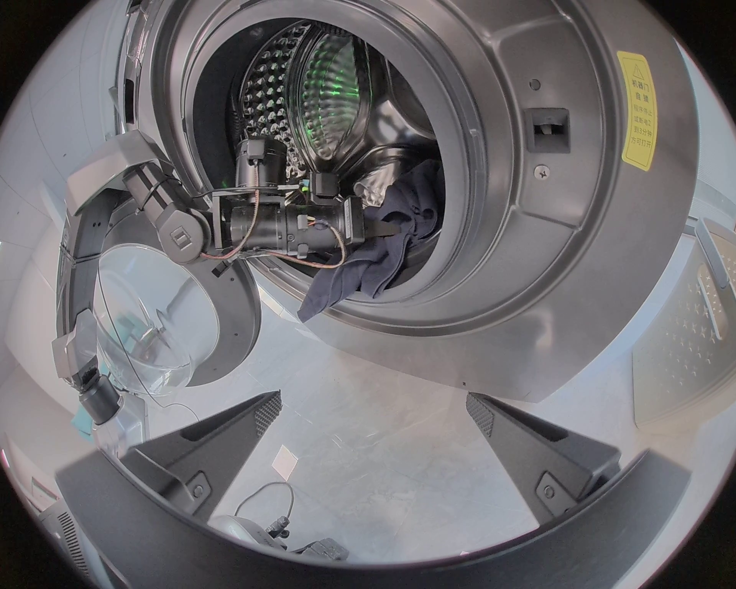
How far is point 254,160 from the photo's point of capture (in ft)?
0.481

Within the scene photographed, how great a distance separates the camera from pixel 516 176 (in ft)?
0.250

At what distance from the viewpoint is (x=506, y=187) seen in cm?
8.3

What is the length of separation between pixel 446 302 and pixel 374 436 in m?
0.409

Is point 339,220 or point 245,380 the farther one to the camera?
point 245,380

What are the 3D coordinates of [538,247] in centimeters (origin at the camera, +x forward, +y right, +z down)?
(9.7, 10.3, -2.8)

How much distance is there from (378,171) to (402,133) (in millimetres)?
101

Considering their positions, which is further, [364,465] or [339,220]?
[364,465]

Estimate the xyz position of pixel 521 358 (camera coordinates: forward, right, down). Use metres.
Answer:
(0.191, 0.178, 0.077)

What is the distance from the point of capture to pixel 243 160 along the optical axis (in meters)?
0.145

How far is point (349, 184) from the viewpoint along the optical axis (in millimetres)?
455

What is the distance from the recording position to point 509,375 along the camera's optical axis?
24.2 centimetres

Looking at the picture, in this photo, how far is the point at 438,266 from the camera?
15.1cm

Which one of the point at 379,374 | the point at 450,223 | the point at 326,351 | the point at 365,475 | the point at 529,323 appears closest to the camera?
the point at 450,223

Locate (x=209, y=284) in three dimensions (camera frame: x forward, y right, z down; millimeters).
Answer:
(282, -274, -15)

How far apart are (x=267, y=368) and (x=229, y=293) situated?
1.720 ft

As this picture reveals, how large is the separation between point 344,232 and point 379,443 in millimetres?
462

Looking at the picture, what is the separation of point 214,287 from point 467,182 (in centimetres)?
37.9

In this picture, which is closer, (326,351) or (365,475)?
(365,475)

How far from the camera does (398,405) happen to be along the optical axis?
0.442 metres

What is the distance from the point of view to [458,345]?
23.4cm

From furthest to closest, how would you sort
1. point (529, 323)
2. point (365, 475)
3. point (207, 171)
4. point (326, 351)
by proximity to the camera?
point (326, 351)
point (365, 475)
point (207, 171)
point (529, 323)

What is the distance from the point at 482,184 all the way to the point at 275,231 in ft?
0.563
